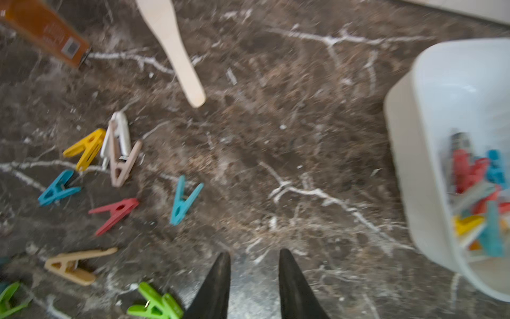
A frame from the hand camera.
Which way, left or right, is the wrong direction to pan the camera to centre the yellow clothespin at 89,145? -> Right.
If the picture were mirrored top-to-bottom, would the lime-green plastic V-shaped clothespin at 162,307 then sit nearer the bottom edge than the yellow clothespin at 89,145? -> No.
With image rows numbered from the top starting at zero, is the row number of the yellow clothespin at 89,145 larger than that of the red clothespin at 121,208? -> No.
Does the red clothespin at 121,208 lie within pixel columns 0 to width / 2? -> Yes.
